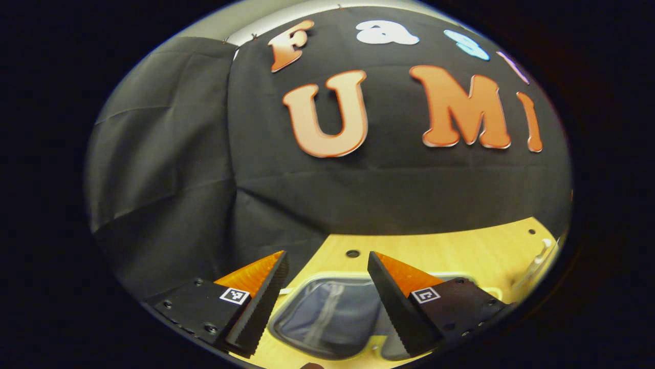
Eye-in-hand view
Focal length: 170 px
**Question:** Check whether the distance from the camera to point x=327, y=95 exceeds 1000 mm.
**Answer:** no

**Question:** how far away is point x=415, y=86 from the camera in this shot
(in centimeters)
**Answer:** From the viewpoint of this photo, point x=415, y=86 is 38.3 cm away.

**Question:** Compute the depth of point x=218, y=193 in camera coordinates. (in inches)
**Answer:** Point x=218, y=193 lies at roughly 25.6 in from the camera.

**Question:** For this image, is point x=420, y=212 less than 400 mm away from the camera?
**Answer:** no

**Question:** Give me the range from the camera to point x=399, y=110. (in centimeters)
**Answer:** The camera is separated from point x=399, y=110 by 44.1 cm.

